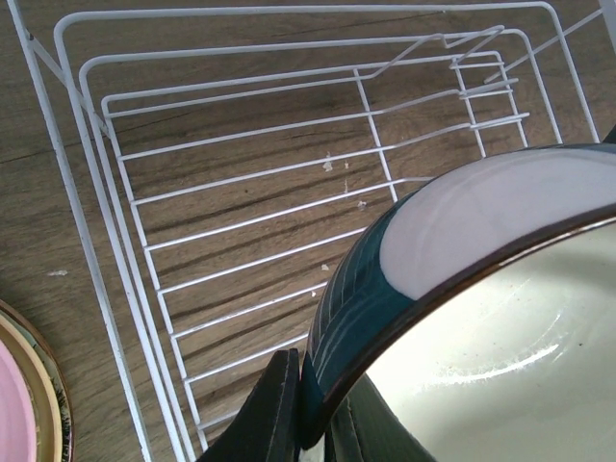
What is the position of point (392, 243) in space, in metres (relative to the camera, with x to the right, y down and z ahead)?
(0.016, 0.002, 0.075)

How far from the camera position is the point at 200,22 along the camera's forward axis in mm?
292

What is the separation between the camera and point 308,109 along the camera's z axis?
0.316 m

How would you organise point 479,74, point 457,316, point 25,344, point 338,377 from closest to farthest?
point 338,377, point 457,316, point 25,344, point 479,74

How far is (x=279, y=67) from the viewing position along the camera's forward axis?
0.312 m

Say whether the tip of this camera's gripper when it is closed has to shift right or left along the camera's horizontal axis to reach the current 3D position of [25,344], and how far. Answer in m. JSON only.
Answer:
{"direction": "left", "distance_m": 0.148}

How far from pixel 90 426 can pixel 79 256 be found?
4.16 inches

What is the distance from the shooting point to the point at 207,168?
278 millimetres

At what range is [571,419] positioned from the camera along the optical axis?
0.119 meters

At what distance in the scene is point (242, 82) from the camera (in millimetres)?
296

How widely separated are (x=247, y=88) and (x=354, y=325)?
0.890ft

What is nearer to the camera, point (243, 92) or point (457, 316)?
point (457, 316)

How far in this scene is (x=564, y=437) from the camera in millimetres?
119

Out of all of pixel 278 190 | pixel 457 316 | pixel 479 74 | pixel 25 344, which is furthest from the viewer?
pixel 479 74

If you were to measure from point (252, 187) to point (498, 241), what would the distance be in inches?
9.63

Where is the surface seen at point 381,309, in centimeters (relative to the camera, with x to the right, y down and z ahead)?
(1.2, 1.3, 6.6)

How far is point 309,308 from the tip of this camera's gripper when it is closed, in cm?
19.8

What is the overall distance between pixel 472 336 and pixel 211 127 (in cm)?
23.8

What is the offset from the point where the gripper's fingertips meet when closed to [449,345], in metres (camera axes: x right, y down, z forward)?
(0.041, -0.001, 0.018)

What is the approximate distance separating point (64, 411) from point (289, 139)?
0.232 metres

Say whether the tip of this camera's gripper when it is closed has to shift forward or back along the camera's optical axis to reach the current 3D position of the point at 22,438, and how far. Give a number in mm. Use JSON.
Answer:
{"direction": "forward", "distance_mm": 78}

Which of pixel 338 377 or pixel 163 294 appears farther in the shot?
pixel 163 294

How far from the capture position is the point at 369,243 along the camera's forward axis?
0.083 metres

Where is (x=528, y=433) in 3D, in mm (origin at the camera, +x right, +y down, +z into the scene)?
(70, 64, 120)

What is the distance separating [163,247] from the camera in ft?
0.850

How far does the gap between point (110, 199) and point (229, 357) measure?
135 mm
